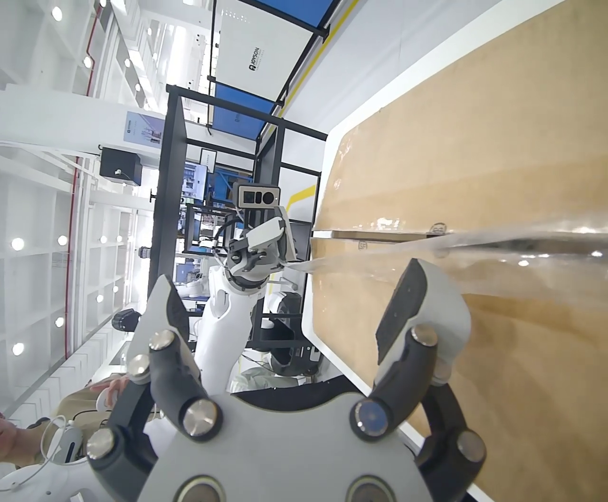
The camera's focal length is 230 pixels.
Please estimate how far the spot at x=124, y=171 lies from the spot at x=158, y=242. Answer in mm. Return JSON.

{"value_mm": 3202}

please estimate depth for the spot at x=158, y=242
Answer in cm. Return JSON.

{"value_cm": 67.3}

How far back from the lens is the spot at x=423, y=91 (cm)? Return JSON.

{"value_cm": 15.5}

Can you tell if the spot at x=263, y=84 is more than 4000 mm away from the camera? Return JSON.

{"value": false}

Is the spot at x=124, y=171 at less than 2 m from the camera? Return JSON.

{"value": false}

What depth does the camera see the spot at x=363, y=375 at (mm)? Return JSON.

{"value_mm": 190}

